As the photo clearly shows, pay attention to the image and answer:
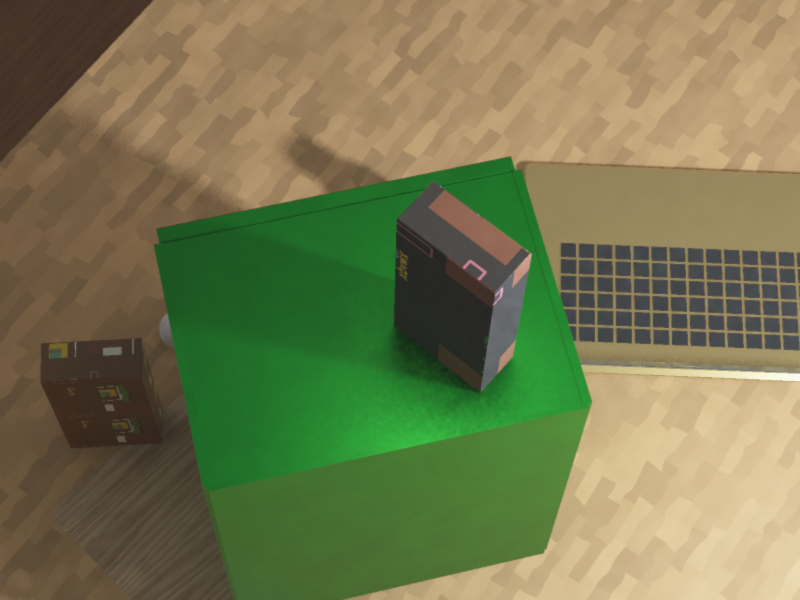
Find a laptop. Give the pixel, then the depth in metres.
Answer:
[675,268], 1.837 metres

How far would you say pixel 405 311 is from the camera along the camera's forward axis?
134.6 cm

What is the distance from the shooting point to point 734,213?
6.123 ft

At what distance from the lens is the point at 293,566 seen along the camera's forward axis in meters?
1.559

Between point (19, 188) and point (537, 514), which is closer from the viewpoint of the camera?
point (537, 514)

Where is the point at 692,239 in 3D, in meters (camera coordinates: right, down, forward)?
(0.307, -0.064, 1.853)

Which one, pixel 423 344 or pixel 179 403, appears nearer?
pixel 423 344

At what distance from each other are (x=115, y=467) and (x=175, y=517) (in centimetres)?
8.1

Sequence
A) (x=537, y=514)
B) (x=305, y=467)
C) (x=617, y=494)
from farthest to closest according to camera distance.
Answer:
1. (x=617, y=494)
2. (x=537, y=514)
3. (x=305, y=467)

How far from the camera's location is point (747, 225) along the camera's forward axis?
186.1 cm

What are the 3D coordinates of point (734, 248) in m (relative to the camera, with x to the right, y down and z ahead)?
(0.350, -0.054, 1.849)

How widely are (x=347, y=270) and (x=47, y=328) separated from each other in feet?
1.705

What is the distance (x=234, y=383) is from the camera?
1366 mm

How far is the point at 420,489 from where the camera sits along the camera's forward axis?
144.7 cm

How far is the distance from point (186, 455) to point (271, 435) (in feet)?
1.405

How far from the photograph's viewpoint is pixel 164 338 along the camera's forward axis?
178.3 cm

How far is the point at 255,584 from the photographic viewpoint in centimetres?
158.2

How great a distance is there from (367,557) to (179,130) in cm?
56.7
